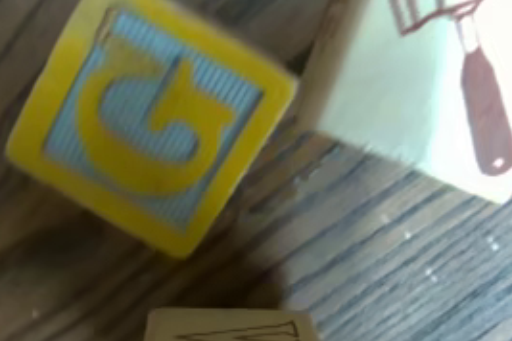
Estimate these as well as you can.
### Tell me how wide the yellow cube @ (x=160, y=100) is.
0.030 meters

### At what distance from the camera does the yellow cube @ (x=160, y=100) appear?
0.081 meters

